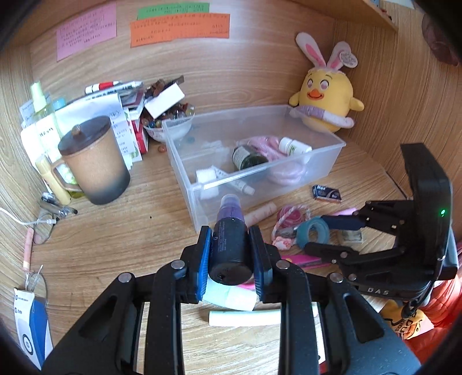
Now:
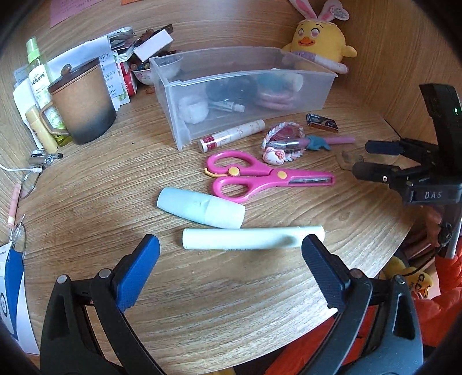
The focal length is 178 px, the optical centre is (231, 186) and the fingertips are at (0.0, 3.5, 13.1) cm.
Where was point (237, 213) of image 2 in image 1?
[250, 299]
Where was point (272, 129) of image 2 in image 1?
[282, 214]
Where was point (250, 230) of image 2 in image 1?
[260, 312]
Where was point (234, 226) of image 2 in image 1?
[248, 309]
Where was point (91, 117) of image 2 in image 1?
[106, 185]
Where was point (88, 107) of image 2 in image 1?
[103, 175]
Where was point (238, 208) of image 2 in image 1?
[251, 295]
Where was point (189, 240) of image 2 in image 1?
[214, 321]
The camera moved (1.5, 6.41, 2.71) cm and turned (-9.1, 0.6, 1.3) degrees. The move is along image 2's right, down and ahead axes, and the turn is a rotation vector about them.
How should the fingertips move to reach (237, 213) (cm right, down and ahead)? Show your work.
Same point in image 1: (250, 299)
Lens distortion: too large to triangulate
Estimated depth ≈ 13.4 cm
Right of the camera = (x − centre x) × depth ÷ focal length = (237 − 231) × 13.4 ÷ 178 = 0.5 cm
Down from the camera = (y − centre y) × depth ÷ focal length = (213 − 186) × 13.4 ÷ 178 = 2.0 cm
From the fingertips = (right, down, depth) − fingertips = (0.5, 2.0, 13.4) − (0.0, 3.5, 13.1) = (0.5, -1.5, 0.3) cm
Between the fingers? maybe
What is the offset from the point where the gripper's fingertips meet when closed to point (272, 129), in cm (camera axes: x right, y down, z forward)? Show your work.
Same point in image 1: (282, 214)
Lens distortion: too large to triangulate
Estimated depth ≈ 18.2 cm
Right of the camera ≈ 4.5 cm
Down from the camera ≈ -6.2 cm
From the fingertips = (right, down, depth) − fingertips = (4.5, -6.2, 18.2) − (0.0, 3.5, 13.1) = (4.5, -9.7, 5.1) cm
Between the fingers? no
